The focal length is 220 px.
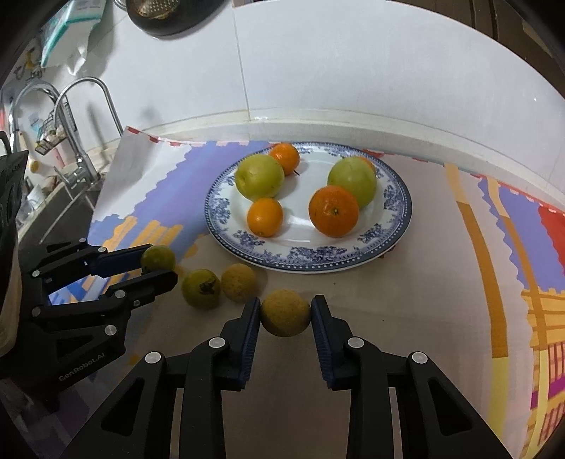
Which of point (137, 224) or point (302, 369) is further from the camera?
point (137, 224)

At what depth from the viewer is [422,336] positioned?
12.1 cm

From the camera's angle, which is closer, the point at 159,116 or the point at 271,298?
the point at 271,298

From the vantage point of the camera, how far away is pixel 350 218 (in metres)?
0.163

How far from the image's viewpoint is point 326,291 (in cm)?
15.4

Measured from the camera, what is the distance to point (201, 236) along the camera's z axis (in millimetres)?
204

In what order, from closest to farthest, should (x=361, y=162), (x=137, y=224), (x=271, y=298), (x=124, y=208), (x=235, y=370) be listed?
(x=235, y=370) → (x=271, y=298) → (x=361, y=162) → (x=137, y=224) → (x=124, y=208)

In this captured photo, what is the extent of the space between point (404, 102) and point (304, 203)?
0.689 ft

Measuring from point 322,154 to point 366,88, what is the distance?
11.8 centimetres

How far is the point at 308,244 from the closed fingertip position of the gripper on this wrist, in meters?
0.063

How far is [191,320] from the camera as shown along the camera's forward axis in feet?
0.479

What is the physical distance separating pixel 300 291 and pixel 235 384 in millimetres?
99

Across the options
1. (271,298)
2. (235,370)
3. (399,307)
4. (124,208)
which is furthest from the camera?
(124,208)

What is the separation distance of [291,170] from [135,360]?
0.248 m

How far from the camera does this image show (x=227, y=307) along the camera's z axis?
0.497 feet

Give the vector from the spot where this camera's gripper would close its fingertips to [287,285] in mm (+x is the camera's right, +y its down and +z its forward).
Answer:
(1, -5, 31)

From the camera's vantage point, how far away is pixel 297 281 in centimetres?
16.1

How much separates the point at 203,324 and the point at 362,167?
0.610ft

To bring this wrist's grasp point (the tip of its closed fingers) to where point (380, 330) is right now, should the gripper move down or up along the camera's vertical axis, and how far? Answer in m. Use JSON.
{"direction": "down", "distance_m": 0.023}

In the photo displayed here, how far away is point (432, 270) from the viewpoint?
0.154m

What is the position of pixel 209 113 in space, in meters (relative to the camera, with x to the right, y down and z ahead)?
(-0.134, -0.228, 0.316)

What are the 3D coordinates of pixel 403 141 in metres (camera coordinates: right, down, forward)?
(0.167, -0.143, 0.251)

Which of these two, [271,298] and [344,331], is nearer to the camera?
[344,331]

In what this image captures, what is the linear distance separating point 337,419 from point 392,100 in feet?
1.135

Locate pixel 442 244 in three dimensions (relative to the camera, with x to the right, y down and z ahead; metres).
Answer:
(0.151, 0.001, 0.170)

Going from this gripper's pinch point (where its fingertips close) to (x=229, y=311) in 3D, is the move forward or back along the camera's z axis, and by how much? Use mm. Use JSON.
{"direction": "forward", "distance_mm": 20}

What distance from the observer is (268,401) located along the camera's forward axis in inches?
4.18
